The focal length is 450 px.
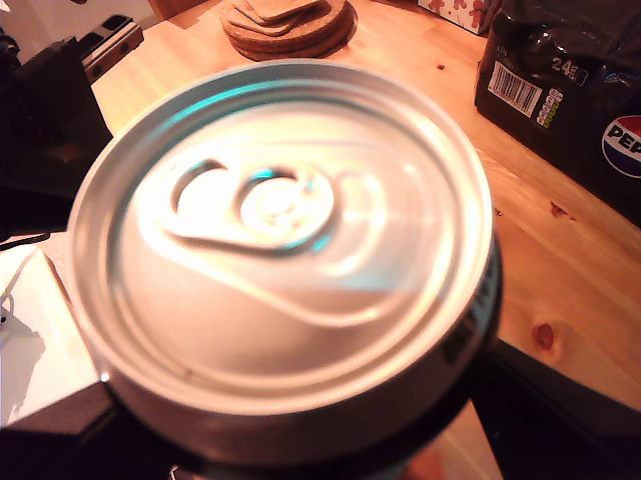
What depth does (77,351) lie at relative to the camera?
40.4 centimetres

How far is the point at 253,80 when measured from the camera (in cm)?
10.0

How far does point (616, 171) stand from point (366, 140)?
16.46 inches

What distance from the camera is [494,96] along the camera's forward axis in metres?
0.50

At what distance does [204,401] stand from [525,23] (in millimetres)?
476

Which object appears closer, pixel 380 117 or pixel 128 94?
pixel 380 117

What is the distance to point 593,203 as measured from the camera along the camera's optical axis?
1.482 ft

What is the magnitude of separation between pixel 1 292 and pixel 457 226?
1.639 ft

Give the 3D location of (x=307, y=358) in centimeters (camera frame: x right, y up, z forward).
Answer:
(-0.3, -1.8, 7.2)

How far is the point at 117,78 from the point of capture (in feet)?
2.11

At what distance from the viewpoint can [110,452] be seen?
0.08 metres

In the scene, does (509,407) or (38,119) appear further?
(38,119)

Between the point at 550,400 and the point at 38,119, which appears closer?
the point at 550,400

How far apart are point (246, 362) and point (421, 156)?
0.169 ft

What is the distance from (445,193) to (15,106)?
0.564ft

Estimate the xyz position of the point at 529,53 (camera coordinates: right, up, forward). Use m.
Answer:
(0.194, 0.182, 0.437)

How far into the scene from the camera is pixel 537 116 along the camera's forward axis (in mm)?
464

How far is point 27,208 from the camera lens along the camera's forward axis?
0.618 ft

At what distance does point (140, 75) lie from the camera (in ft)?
2.11

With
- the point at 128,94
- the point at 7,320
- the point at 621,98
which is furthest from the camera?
the point at 128,94

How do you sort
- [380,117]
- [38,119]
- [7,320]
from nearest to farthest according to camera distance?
[380,117], [38,119], [7,320]

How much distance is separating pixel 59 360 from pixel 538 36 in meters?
0.52

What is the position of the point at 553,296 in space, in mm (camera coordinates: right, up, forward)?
(200, -48, 404)
